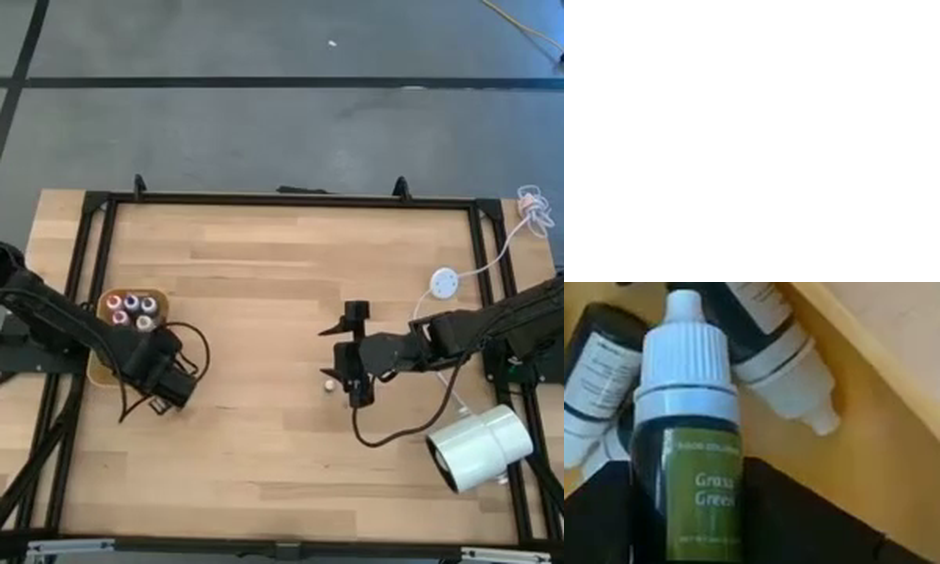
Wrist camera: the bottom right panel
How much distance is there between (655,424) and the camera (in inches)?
3.81

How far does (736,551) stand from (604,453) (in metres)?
0.06

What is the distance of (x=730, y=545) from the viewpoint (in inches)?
3.68

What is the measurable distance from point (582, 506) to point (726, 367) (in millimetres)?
38

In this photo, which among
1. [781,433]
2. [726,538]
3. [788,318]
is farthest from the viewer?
[781,433]

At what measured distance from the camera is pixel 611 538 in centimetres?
7.4

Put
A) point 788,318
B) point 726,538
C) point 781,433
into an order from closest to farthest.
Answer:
point 726,538, point 788,318, point 781,433

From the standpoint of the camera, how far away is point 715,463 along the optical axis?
0.10m

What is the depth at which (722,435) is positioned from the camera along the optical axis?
0.10 meters

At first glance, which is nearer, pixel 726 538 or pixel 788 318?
pixel 726 538

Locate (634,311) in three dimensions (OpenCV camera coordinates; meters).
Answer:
(-0.028, -0.027, 0.145)

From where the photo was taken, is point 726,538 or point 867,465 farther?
point 867,465

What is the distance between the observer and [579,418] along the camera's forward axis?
14.0cm

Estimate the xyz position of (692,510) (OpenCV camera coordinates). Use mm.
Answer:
(-9, 13, 92)

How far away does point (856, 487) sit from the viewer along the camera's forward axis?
0.16 metres

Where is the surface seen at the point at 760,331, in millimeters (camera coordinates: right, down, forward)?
(1, -19, 130)

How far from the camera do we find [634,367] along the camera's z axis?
13.5cm

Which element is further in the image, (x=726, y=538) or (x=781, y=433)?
(x=781, y=433)

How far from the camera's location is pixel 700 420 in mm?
97

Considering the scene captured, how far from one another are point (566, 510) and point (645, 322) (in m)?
0.07

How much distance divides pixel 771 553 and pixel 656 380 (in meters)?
0.03

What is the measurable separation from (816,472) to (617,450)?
4.9 centimetres
